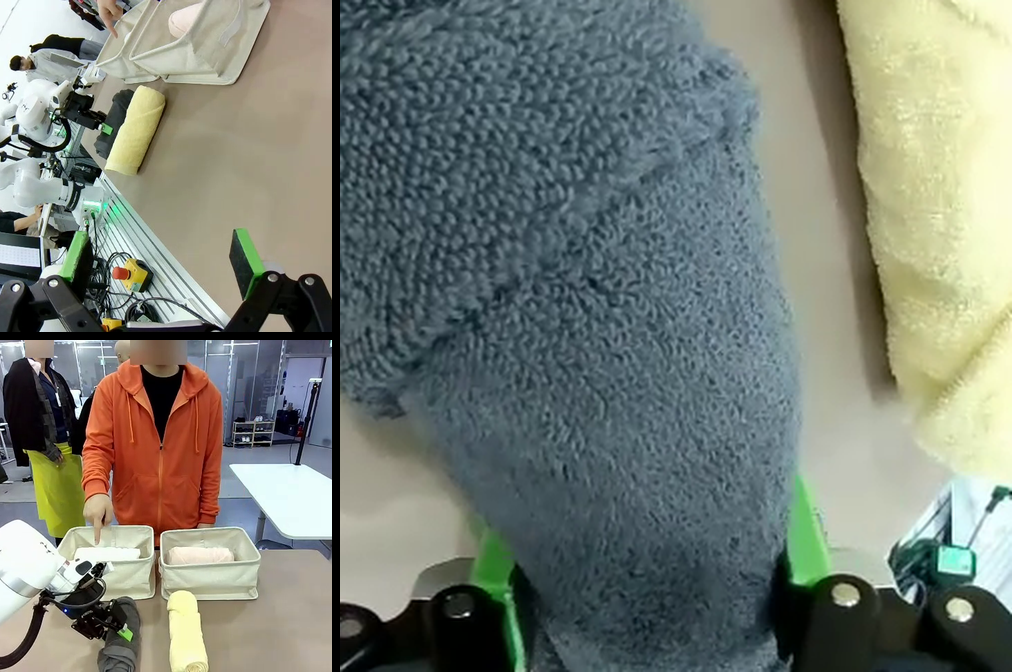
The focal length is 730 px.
Q1. Can you estimate how far the point at (x=560, y=522) is from the grey roll at (x=533, y=280), in centimetres? Tell me briefly.
A1. Straight line: 4.0 centimetres.

Q2. Which of the grey roll at (x=533, y=280) and the point at (x=854, y=247) is at the front, depth-wise? Answer in a sentence.
A2. The grey roll at (x=533, y=280) is the nearer one.

Q3. What depth does the camera see the point at (x=467, y=345) at, in centimetres? Tell me briefly.
A3. 9.3 centimetres or so.

Q4. Camera distance of the point at (x=458, y=420), in centimetres? Tell me briefly.
A4. Somewhere near 10.0 centimetres.

Q5. Now find how far the point at (x=854, y=247) is from the point at (x=489, y=449). (in centimetres) Tell me briefly.
A5. 17.2 centimetres

Q6. If I'm looking through this camera, how far away is the point at (x=583, y=553), in centimetres? Tell me briefly.
A6. 11.1 centimetres, roughly.

